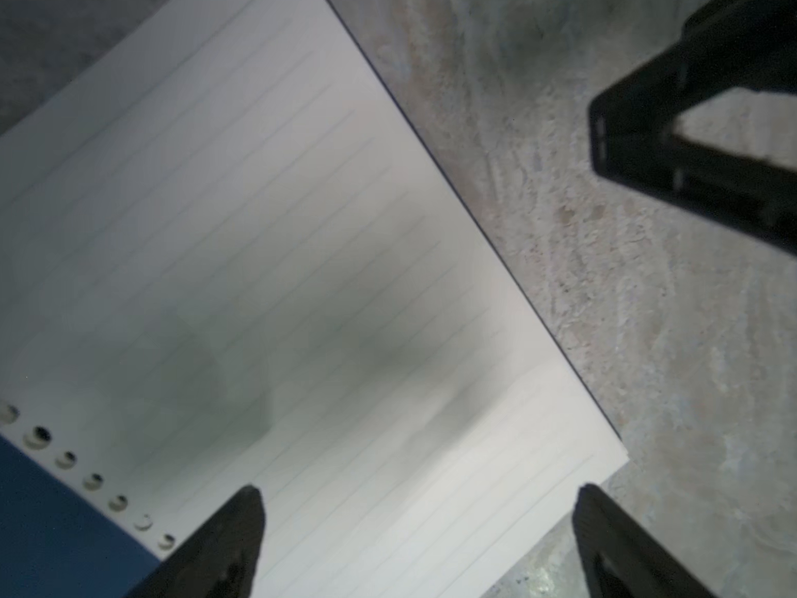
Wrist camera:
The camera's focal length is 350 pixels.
find the forward offset of the lined top page seen at (252, 264) from the fingertips along the gripper's axis
(in cm) Reply in plain English.
Answer:
Roughly 4.6 cm ahead of the tips.
The lined top page seen at (252, 264) — how much sideways and how much up or down to line up, in cm? Reply in plain English.
Answer:
Needs 5.5 cm to the left and 4.6 cm up to point at the lined top page seen at (252, 264).
